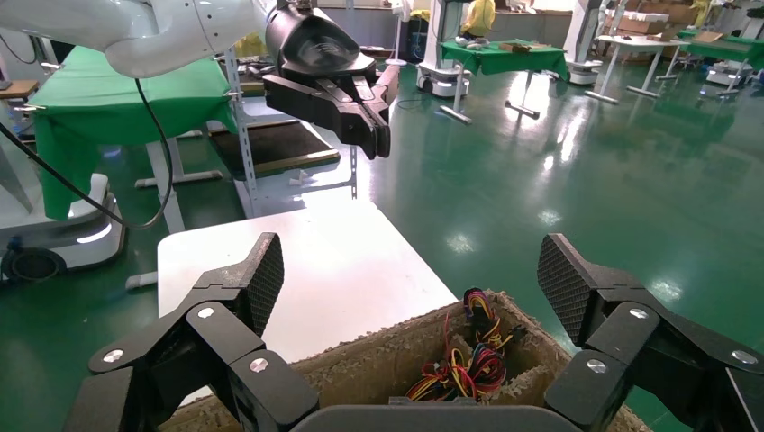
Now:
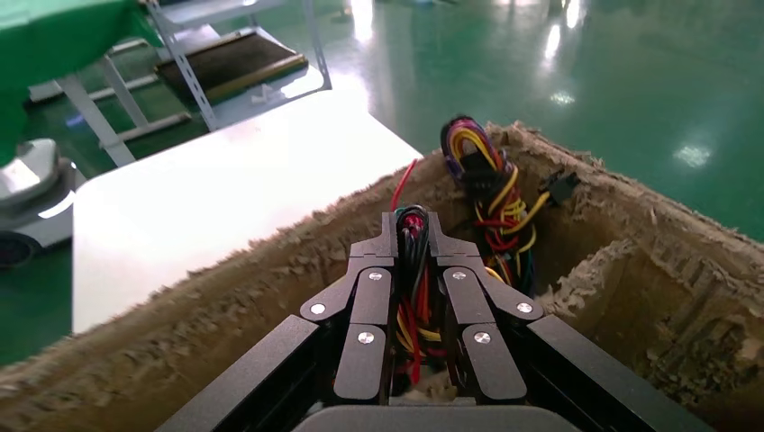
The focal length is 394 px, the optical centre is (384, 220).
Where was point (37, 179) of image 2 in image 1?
[88, 210]
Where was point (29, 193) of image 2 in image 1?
[75, 220]
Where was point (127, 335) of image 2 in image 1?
[313, 367]
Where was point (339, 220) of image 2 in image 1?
[410, 328]
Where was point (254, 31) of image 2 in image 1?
[298, 121]
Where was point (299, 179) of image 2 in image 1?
[337, 269]
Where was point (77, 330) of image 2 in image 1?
hidden
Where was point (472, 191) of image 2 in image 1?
[475, 325]
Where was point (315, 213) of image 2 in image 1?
[400, 323]
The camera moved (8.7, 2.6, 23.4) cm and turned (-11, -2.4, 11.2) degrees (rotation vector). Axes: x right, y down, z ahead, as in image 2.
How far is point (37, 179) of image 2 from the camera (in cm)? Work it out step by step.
Match in image 1: (88, 210)
Lens distortion: small
Corrected for the turn = (88, 210) rotated by (11, 2.4, -11.2) degrees = (107, 191)
Parallax in x = 107 - 37 = 70 px
Pixels from centre = 107 - 384 = -277 px
Depth = (focal length * move right - pixels from centre * move ahead) / parallax = (394 * 8.7 - (-277) * 23.4) / 70 = (3427.8 - (-6481.8)) / 70 = 9909.6 / 70 = 141.6 cm
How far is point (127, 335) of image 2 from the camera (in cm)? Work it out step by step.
Match in image 1: (313, 367)
Lens distortion: small
Corrected for the turn = (313, 367) rotated by (11, 2.4, -11.2) degrees = (354, 294)
Parallax in x = 354 - 127 = 227 px
Pixels from centre = 354 - 384 = -30 px
Depth = (focal length * move right - pixels from centre * move ahead) / parallax = (394 * 8.7 - (-30) * 23.4) / 227 = (3427.8 - (-702)) / 227 = 4129.8 / 227 = 18.2 cm
